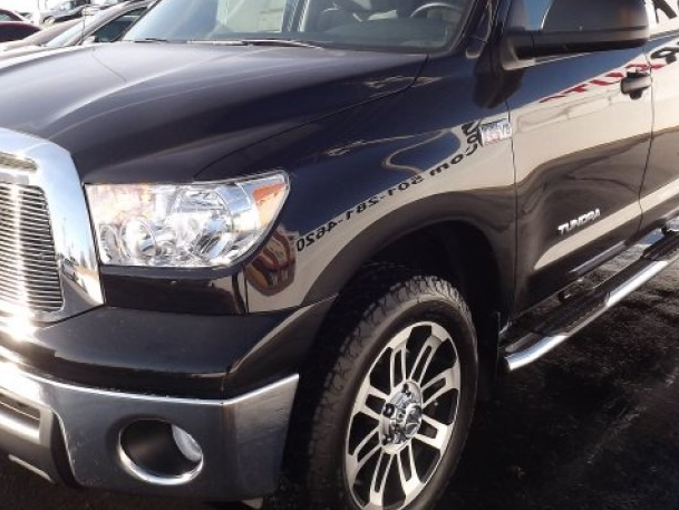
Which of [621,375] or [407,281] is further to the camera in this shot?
[621,375]

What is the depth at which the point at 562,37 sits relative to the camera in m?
2.71

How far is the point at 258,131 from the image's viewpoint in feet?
6.58

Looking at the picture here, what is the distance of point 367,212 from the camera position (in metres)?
2.09

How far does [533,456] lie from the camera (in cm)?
299

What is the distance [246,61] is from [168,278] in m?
0.94

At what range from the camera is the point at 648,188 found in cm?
365

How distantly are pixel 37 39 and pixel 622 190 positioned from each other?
996 centimetres

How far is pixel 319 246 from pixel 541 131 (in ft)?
3.72

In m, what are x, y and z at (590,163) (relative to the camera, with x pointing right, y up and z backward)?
(0.95, 0.35, -3.07)

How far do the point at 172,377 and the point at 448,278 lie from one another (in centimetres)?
112

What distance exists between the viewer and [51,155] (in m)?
1.93

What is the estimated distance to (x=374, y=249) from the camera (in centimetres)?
214

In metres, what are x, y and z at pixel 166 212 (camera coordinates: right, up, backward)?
(-0.41, 0.10, -1.88)

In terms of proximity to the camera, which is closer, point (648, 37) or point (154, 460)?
point (154, 460)

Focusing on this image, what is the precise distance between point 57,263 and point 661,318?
343 centimetres

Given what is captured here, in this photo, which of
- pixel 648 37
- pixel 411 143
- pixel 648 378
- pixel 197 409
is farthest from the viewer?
pixel 648 378

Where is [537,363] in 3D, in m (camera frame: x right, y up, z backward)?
(0.91, -0.50, -3.77)

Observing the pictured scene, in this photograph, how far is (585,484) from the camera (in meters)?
2.82

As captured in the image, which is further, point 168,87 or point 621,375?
point 621,375

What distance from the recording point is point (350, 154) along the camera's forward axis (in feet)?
6.81

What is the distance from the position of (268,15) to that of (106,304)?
1.66 m

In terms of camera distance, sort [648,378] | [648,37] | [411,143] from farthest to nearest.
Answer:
[648,378] → [648,37] → [411,143]
